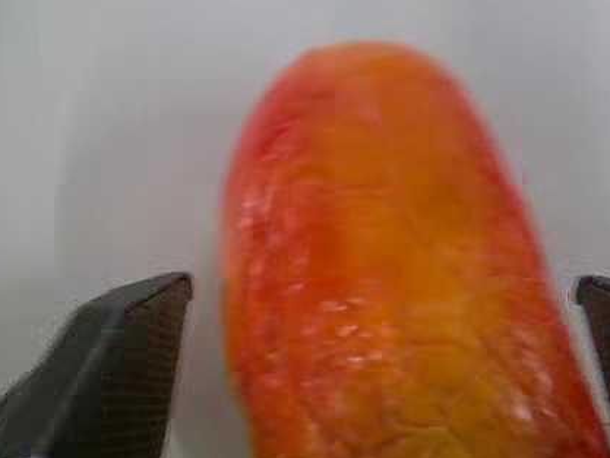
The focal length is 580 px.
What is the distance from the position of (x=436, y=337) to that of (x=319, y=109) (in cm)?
3.6

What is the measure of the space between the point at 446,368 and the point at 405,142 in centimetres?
3.2

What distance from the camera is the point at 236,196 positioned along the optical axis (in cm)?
8.2

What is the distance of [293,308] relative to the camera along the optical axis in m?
0.073

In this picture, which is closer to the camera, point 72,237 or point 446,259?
point 446,259

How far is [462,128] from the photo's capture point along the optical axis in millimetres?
86

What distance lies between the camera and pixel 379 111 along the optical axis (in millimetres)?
82

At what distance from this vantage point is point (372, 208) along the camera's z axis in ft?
0.247

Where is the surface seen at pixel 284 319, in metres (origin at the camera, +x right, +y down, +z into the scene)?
(-0.003, 0.011, 0.072)

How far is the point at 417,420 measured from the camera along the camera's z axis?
6.5 centimetres

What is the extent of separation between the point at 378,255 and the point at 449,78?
1.56 inches

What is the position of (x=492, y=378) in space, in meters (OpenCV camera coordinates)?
(0.022, 0.018, 0.068)

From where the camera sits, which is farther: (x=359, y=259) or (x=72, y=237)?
(x=72, y=237)

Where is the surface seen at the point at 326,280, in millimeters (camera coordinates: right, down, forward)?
(3, 6, 72)

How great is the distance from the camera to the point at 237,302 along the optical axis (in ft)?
0.250

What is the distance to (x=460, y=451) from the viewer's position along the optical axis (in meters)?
0.064

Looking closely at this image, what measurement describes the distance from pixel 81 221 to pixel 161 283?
0.034 metres

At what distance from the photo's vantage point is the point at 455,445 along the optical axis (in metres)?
0.064

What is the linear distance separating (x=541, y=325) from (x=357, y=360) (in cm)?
2.6
